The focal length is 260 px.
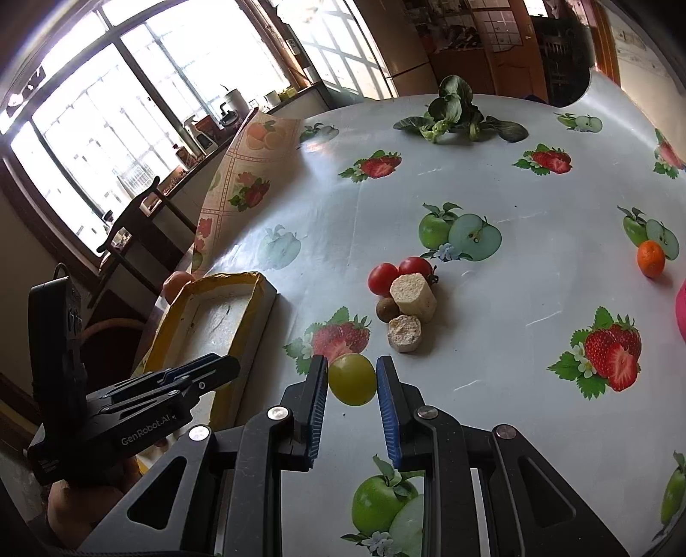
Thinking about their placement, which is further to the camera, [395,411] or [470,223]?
[470,223]

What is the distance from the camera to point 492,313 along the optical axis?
0.201 metres

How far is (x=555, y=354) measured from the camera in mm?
153

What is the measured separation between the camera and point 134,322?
1013mm

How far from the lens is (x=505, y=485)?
0.045 meters

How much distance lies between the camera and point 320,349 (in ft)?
0.842

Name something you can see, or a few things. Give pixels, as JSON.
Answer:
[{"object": "tangerine", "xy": [651, 258]}]

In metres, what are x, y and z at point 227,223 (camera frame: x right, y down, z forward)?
(-0.245, -0.141, 0.471)

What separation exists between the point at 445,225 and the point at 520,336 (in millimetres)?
146

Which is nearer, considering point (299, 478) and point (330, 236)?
point (299, 478)

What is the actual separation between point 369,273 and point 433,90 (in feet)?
5.911

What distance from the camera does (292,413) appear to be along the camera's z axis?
0.260ft

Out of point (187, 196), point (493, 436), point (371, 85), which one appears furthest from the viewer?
point (371, 85)

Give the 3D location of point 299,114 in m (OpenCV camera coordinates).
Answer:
(-0.325, -1.144, 1.363)

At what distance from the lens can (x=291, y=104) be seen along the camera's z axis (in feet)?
4.288

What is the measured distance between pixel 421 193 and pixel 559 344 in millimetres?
232

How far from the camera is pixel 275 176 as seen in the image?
18.16 inches

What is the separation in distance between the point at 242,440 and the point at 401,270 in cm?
20.8
